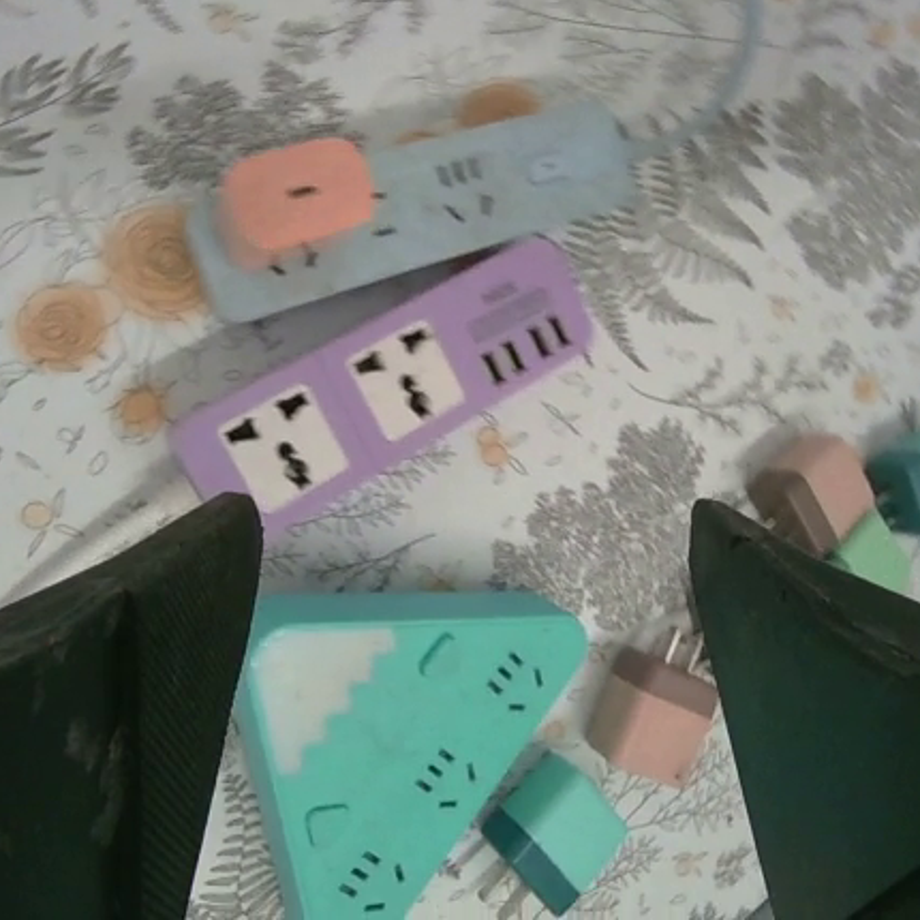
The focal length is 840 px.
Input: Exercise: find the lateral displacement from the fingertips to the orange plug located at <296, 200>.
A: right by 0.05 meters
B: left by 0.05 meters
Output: B: left by 0.05 meters
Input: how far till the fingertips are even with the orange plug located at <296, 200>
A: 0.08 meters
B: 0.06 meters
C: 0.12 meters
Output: C: 0.12 meters
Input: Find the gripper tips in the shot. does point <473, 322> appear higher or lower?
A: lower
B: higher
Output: B: higher
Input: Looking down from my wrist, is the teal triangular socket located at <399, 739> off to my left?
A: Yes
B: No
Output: A: Yes
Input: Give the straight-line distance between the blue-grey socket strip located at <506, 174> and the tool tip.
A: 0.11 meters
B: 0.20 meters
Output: B: 0.20 meters
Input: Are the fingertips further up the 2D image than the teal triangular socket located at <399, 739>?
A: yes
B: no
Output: A: yes
